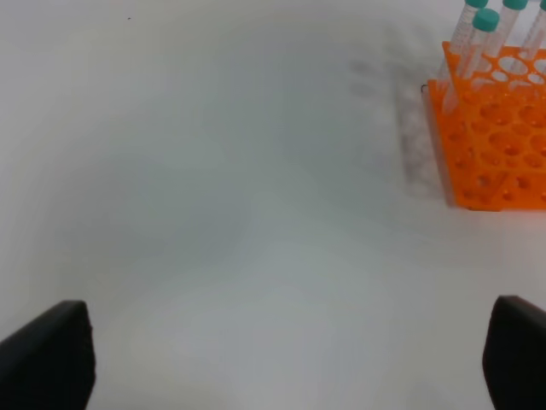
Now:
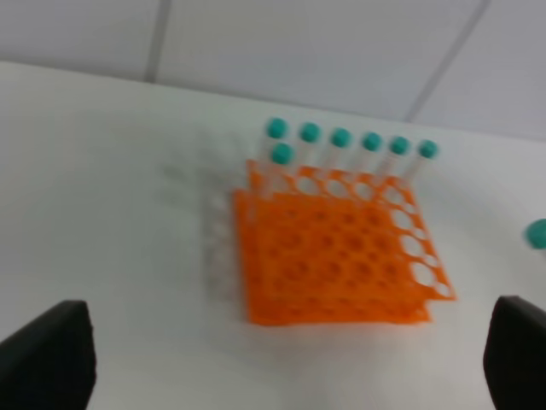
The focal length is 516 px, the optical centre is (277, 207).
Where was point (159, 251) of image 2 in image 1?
[355, 141]
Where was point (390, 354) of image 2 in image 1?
out of view
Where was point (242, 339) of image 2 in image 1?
[448, 222]
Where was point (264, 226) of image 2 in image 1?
[466, 107]
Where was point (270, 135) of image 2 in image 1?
[469, 4]
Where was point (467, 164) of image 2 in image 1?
out of view
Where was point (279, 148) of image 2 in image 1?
[483, 13]
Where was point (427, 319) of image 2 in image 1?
out of view
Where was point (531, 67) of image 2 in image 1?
out of view
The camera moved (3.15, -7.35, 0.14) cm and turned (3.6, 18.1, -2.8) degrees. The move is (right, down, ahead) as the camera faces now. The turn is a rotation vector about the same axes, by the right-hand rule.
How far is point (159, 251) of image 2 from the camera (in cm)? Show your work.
In image 1: (355, 141)
Lens distortion: small
Without the rotation = (355, 141) rotated by (-3.6, -18.1, 2.8) degrees = (193, 174)
Shift in y = 174 - 251 = -77 px
Pixels from centre = 174 - 207 = -33 px
Depth = (focal length * move down - pixels from centre * move ahead) / shift = (516 * (-7.35) - (-33) * 0.14) / (-77) = (-3792.6 - (-4.62)) / (-77) = -3787.98 / (-77) = 49.2 cm
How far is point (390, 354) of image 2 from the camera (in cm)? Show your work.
In image 1: out of view, so can't triangulate
Depth by eye ≈ 51.4 cm
